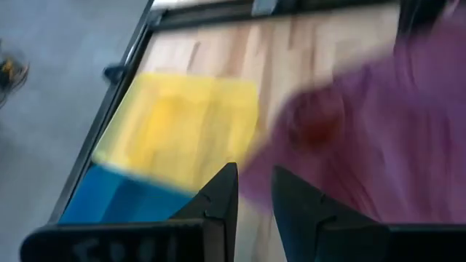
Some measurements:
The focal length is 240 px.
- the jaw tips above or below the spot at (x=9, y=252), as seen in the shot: above
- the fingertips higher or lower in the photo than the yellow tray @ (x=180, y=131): lower
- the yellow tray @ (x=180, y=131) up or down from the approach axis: down
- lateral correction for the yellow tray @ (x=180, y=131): left
